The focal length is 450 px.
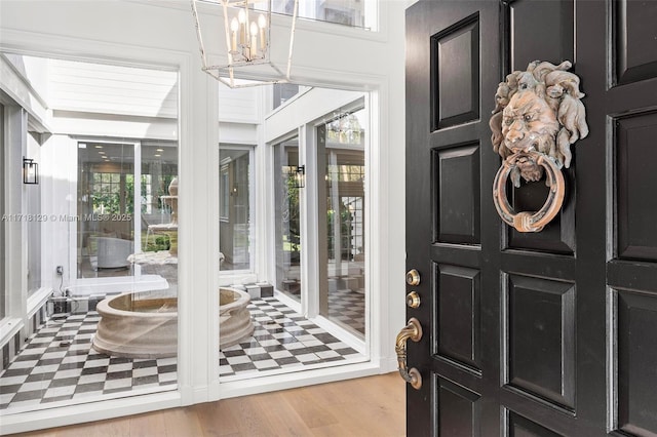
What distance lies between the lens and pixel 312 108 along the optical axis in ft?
13.7

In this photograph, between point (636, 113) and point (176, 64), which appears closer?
point (636, 113)

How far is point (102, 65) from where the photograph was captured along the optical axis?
3061 mm

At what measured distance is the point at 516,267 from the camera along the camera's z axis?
3.61 ft

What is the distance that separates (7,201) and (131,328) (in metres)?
1.18

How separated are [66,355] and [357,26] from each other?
330cm

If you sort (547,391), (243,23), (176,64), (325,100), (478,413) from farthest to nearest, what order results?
(325,100) > (176,64) > (243,23) > (478,413) > (547,391)

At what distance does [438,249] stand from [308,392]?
7.66 ft

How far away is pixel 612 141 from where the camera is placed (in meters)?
0.90

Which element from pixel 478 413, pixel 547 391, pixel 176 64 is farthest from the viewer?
pixel 176 64

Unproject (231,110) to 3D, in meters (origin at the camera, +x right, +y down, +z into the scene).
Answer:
(-0.81, -0.90, 3.77)

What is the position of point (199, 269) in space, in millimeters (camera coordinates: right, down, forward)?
(-891, 351, 3139)

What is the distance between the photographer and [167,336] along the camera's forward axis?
3.27m

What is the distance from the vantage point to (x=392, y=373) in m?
3.69

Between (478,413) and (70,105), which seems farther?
(70,105)

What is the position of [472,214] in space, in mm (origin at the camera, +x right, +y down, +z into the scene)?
(397, -10, 1248)

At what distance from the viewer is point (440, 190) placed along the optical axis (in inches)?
54.4

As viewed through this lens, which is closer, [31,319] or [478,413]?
[478,413]

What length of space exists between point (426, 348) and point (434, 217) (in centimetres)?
42

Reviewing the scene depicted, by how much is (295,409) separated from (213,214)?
1436 mm

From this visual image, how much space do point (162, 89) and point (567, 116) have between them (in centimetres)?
288

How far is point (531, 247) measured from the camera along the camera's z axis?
1.07 meters

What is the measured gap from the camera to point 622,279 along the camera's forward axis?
2.88ft
